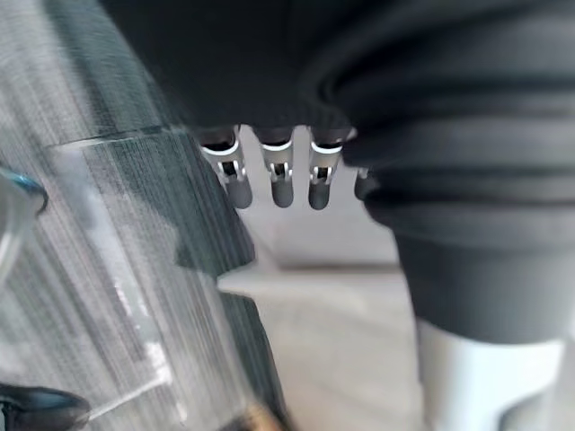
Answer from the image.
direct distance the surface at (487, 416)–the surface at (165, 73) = 14 cm.
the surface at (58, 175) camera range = 48 cm.
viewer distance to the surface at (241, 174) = 15 cm.
